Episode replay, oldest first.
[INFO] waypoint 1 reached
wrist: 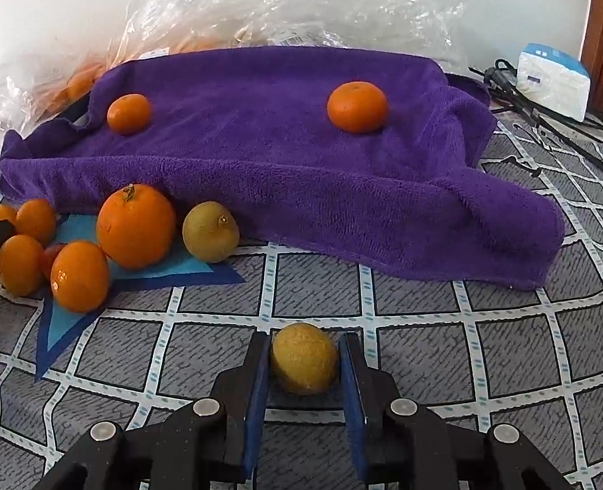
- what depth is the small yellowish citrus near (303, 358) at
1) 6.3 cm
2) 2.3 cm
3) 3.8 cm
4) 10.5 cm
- 4
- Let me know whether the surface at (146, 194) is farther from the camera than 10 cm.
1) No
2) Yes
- 2
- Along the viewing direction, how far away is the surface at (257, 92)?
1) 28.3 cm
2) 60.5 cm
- 1
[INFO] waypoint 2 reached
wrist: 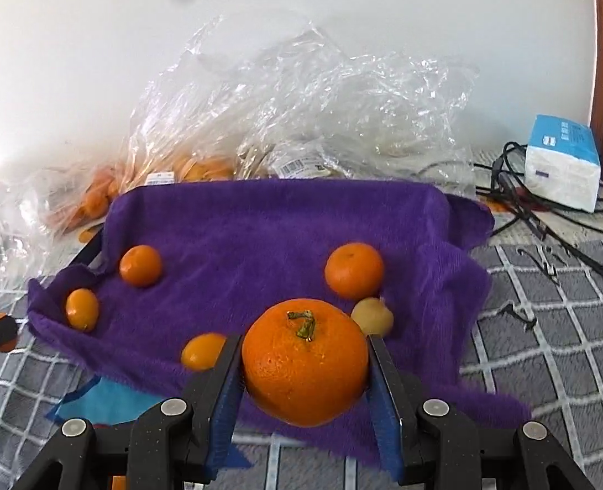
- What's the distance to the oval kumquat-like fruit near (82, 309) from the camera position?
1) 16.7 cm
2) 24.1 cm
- 2
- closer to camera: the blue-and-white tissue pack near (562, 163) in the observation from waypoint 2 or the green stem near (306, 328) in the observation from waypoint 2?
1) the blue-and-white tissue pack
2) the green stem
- 2
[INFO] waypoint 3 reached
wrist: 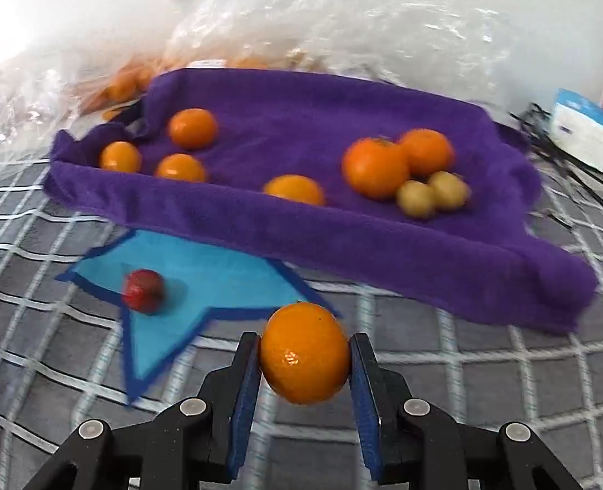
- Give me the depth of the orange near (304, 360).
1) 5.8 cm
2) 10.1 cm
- 2
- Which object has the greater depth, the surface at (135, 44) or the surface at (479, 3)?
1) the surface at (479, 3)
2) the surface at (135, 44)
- 2
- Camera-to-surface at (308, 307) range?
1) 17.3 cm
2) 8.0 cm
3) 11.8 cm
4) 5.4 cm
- 3
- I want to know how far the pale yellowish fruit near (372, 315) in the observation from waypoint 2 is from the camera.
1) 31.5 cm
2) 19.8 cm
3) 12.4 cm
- 2
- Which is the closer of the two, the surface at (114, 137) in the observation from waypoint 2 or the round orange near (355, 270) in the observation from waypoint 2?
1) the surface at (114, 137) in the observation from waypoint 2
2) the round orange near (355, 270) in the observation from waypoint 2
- 2
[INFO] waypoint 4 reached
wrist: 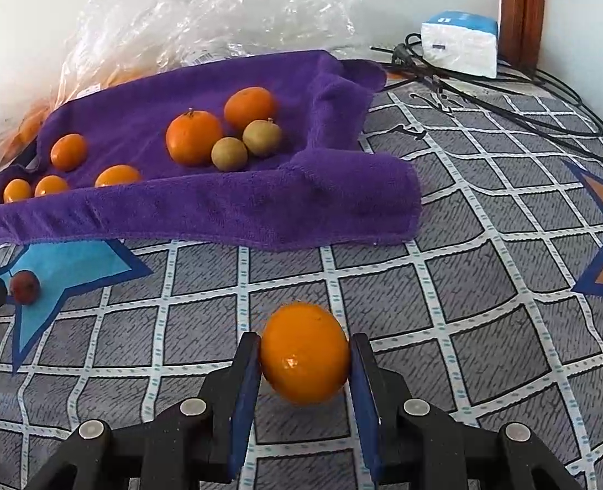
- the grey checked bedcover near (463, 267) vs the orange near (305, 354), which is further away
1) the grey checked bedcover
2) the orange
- 1
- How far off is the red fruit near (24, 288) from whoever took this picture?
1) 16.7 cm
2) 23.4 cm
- 1
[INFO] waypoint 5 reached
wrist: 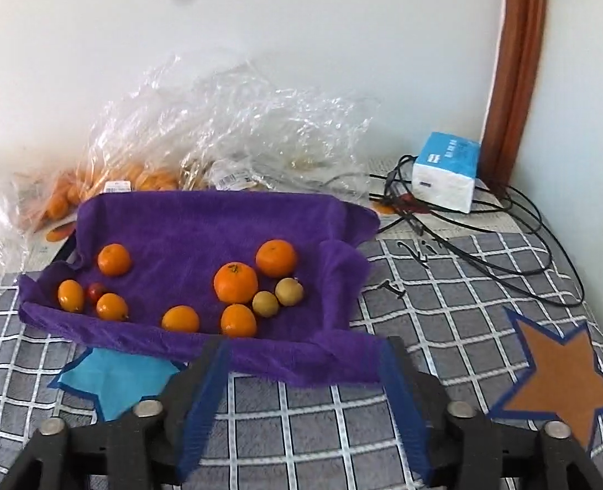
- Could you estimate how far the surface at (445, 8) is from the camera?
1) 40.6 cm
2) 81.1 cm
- 1
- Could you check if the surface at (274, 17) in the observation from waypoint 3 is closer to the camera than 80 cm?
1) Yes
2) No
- 1
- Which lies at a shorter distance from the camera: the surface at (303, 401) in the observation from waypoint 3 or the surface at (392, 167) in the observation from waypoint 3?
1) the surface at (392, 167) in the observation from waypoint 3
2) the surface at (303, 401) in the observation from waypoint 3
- 2
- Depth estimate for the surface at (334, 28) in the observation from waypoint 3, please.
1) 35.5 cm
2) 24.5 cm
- 1
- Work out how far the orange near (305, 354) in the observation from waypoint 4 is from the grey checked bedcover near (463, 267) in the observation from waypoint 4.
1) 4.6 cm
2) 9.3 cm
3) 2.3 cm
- 2
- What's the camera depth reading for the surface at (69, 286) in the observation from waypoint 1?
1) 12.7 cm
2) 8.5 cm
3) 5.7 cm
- 1
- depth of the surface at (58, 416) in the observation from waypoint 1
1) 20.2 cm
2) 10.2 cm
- 2
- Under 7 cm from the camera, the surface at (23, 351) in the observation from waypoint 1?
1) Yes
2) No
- 2
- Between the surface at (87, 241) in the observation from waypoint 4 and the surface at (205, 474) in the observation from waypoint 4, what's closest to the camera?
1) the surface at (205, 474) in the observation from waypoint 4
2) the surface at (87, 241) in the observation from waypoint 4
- 1
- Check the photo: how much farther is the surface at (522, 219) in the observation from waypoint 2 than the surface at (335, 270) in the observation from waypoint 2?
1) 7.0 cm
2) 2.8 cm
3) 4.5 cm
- 3
